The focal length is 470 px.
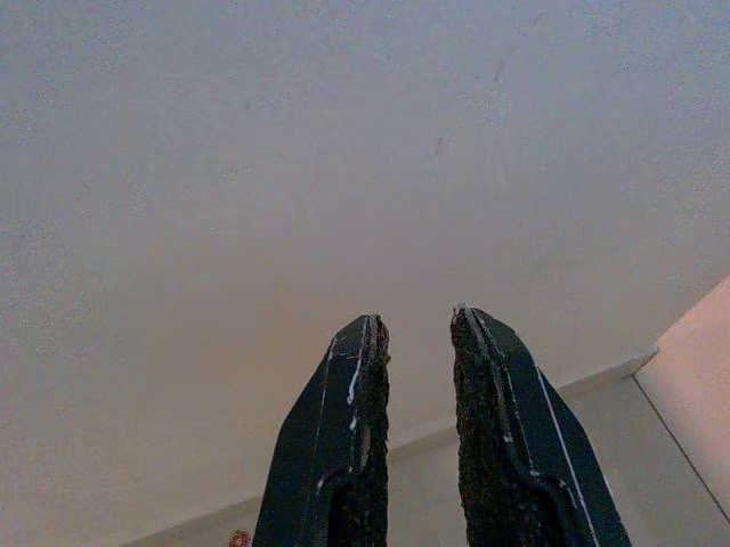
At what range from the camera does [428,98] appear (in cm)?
19.0

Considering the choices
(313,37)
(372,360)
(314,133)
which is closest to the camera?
(372,360)

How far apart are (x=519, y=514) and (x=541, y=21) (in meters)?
0.181

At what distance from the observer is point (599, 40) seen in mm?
194

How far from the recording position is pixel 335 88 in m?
0.174

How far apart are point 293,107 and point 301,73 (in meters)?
0.014

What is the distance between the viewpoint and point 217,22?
0.477 feet

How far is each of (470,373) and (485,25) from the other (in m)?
0.143

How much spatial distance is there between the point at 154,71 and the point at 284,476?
14.1cm

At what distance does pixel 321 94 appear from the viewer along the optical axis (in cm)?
17.4

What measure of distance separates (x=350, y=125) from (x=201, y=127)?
0.058 meters

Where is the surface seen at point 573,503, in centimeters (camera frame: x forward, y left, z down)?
(6.1, -2.7, 3.0)

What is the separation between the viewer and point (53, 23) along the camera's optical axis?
0.134 m

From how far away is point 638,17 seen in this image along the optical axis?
0.192 meters

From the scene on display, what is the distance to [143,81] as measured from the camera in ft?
0.501

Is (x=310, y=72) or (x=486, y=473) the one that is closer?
(x=486, y=473)

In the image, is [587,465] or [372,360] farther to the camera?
[372,360]

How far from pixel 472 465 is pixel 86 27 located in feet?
0.521

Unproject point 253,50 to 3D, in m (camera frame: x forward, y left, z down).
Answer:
(0.155, 0.039, -0.075)

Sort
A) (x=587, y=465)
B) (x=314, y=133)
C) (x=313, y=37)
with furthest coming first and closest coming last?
(x=314, y=133)
(x=313, y=37)
(x=587, y=465)

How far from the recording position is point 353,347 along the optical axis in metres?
0.088

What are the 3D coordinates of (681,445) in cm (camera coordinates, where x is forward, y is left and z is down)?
(75.0, -51.2, 28.2)

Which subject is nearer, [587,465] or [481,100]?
[587,465]
